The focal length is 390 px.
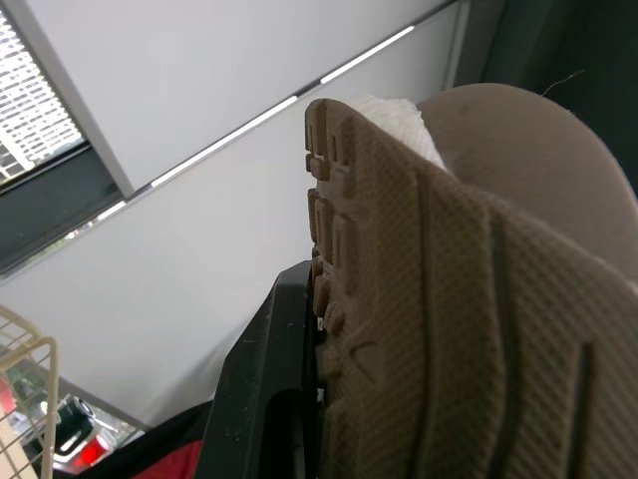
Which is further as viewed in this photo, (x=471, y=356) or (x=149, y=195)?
(x=149, y=195)

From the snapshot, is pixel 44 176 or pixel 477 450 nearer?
pixel 477 450

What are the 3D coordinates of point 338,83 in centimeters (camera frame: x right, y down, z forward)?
(5.0, -44.3, 108.9)

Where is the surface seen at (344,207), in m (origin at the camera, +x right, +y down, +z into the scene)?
(0.004, -0.006, 0.068)

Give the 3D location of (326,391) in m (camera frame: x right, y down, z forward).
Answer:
(0.001, 0.025, 0.063)

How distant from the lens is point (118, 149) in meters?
0.792

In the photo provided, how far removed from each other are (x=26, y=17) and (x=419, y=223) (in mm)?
784

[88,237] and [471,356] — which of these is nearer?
[471,356]

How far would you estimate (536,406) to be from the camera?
0.046 metres

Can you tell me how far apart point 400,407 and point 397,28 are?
1.255 m

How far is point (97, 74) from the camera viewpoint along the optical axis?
0.691 metres

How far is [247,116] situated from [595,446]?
39.03 inches

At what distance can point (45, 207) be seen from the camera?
80.4cm

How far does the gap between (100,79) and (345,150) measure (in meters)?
0.802

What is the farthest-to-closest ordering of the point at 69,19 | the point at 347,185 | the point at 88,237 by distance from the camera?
1. the point at 88,237
2. the point at 69,19
3. the point at 347,185

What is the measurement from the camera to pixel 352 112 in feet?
0.220

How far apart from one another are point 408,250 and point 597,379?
0.026 metres

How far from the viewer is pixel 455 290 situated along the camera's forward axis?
0.050 meters

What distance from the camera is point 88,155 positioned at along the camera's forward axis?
0.809 meters

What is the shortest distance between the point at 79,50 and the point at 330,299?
2.579ft

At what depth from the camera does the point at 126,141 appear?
79.3cm

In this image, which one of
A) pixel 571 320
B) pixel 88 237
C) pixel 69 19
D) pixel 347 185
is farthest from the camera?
pixel 88 237

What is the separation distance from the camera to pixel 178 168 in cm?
92.3
